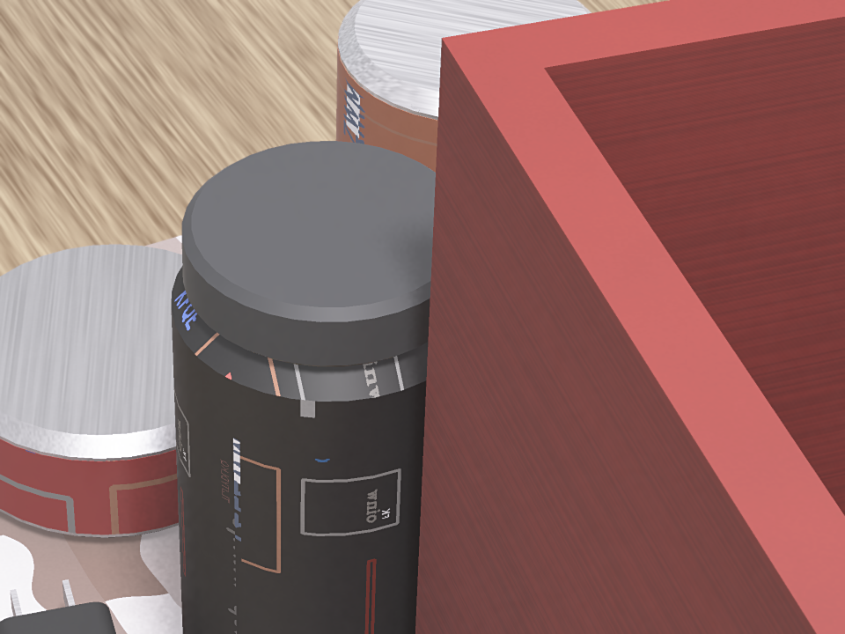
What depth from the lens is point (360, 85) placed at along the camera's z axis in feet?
2.07

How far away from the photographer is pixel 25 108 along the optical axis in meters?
1.90

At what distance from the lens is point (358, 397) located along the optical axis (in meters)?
0.52

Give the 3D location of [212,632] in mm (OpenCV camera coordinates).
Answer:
(-45, 68, 575)

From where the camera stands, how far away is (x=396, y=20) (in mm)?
644

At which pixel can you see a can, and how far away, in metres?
(89, 392), 0.666 metres

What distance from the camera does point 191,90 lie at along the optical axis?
1926mm

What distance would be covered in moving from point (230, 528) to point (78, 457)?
114 mm

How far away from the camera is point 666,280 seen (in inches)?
16.16

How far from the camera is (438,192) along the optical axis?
480 mm

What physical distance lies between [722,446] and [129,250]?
354 millimetres

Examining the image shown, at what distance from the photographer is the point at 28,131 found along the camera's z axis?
6.167ft

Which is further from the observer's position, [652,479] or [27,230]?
[27,230]

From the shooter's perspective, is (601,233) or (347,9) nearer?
(601,233)

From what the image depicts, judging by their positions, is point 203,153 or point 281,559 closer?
point 281,559

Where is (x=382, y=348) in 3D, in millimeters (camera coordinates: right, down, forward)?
(-8, 6, 517)

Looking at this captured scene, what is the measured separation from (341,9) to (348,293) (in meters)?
1.52

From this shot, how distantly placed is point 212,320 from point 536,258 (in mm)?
107
